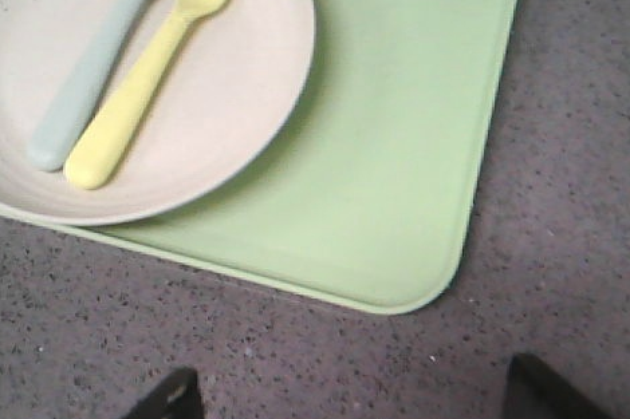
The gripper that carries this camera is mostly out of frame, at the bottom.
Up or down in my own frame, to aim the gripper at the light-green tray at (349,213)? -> down
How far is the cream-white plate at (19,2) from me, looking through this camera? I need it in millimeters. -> 353
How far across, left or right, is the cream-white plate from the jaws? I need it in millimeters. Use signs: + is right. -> -180
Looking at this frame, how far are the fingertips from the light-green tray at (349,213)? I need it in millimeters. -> 205
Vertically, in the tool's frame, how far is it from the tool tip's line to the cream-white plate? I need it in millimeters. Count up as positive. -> 61
